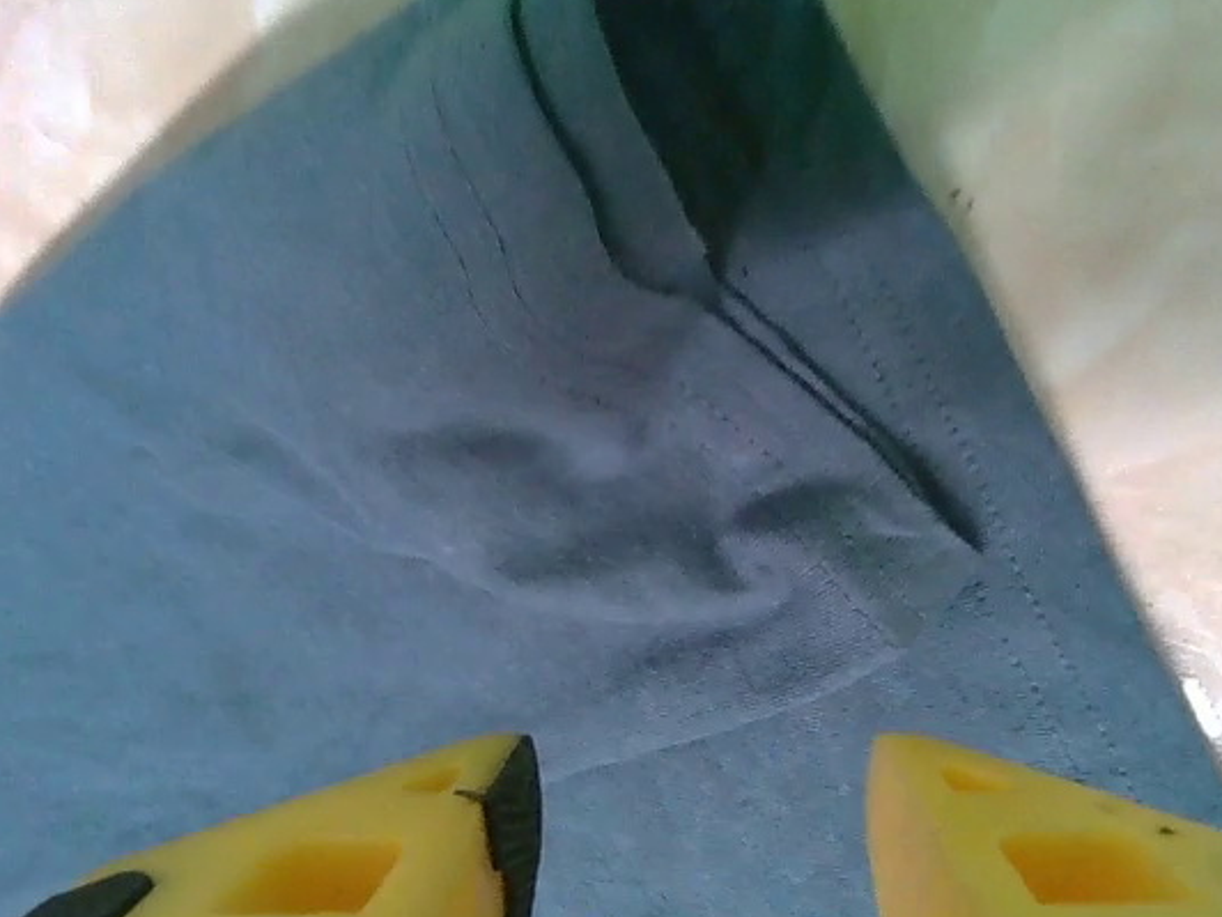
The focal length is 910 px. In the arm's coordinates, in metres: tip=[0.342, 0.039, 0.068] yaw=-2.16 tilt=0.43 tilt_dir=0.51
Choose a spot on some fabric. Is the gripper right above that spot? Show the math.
Fabric: pixel (687, 513)
Where the gripper would land: (831, 578)
Error right in the picture ≈ -0.024 m
Error up in the picture ≈ 0.008 m
Picture right, in the arm's axes = (cos(yaw), sin(yaw)) = (cos(-2.16), sin(-2.16)) = (-0.556, -0.831)
Picture up, in the arm's axes = (-sin(yaw), cos(yaw)) = (0.831, -0.556)
Move = error right × picture right + error up × picture up = -0.024 × (-0.556, -0.831) + 0.008 × (0.831, -0.556) = (0.020, 0.015) m
New position = tip + move = (0.342, 0.039) + (0.020, 0.015) = (0.362, 0.054) m
Distance to move = √(0.020² + 0.015²) = 0.025 m
Lined up (within 0.02 m)? 0.025 ≥ 0.02, so no
